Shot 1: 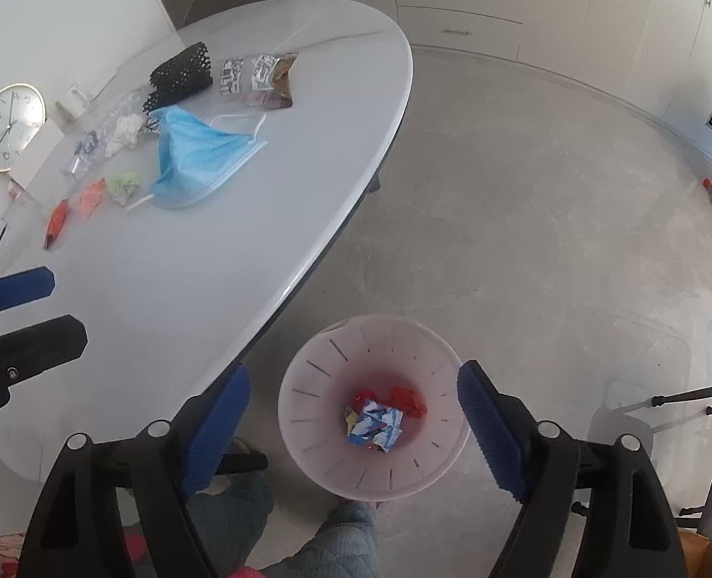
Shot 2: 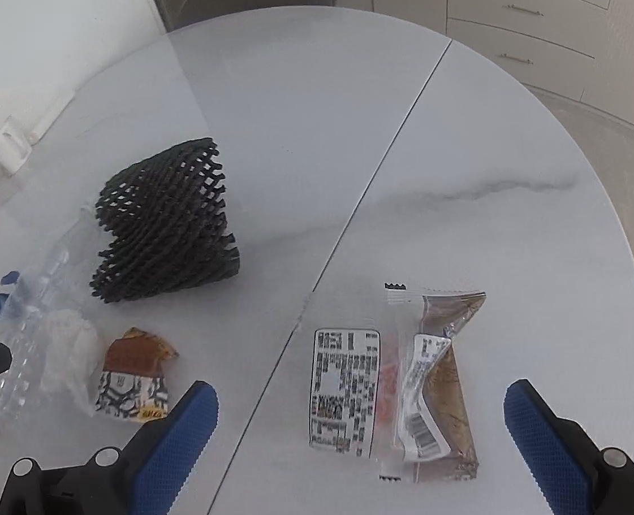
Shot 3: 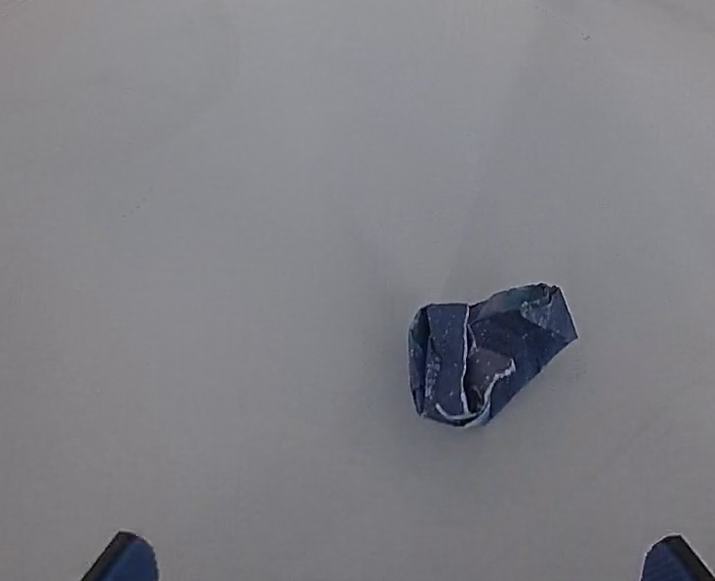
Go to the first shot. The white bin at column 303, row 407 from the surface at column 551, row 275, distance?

The distance is about 0.928 m.

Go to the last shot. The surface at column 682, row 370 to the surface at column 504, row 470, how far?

Close to 0.081 m.

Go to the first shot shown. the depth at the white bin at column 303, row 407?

About 0.432 m from the camera.

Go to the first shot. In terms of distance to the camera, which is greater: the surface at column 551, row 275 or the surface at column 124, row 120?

The surface at column 551, row 275, I'd say.

